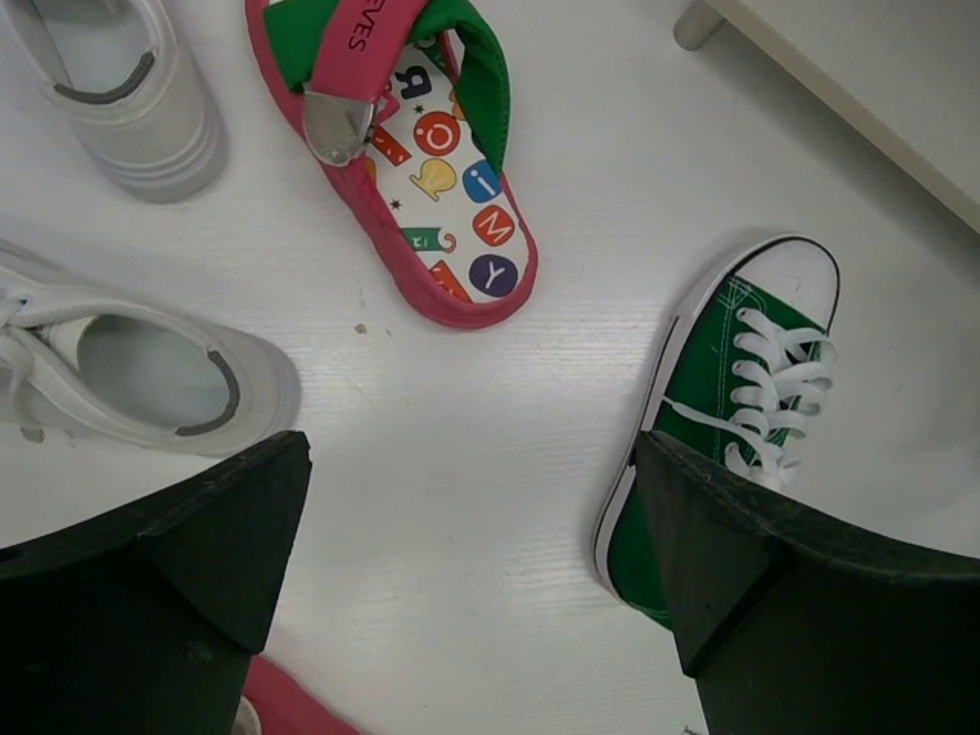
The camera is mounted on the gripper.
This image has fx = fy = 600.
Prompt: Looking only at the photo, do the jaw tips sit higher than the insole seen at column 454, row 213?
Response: No.

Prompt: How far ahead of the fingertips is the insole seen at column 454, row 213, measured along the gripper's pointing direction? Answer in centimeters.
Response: Estimated 19.9 cm.

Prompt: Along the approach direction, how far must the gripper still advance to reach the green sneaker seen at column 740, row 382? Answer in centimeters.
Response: Approx. 13.2 cm.

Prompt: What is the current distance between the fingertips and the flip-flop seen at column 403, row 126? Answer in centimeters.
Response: About 24.4 cm.

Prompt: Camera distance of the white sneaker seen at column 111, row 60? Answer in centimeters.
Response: Around 33.0 cm.

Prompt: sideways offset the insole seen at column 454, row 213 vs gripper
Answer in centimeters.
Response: Something like 1.6 cm to the left.

